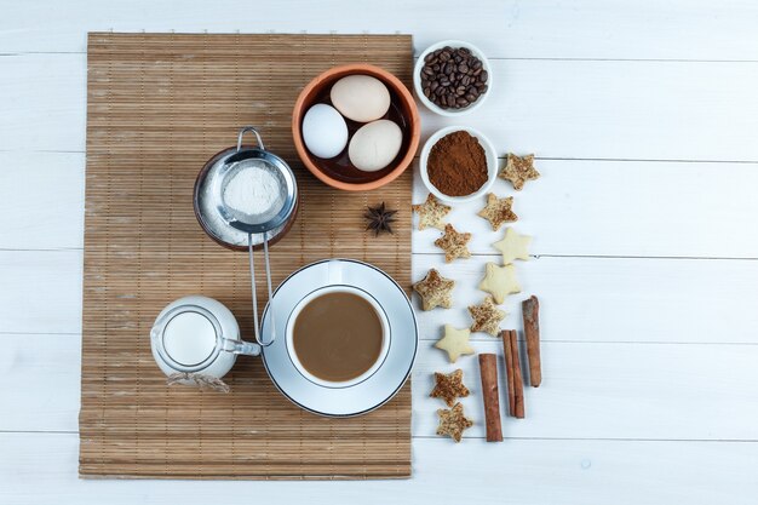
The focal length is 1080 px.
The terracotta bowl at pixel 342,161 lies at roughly 102.5 cm from the camera.
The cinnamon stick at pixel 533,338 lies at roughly 105.7 cm from the camera.
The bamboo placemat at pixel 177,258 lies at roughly 105.5 cm from the camera.
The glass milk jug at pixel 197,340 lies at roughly 94.6 cm from the camera.
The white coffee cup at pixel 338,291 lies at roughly 100.9 cm from the camera.
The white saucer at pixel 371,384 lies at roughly 101.5 cm from the camera.
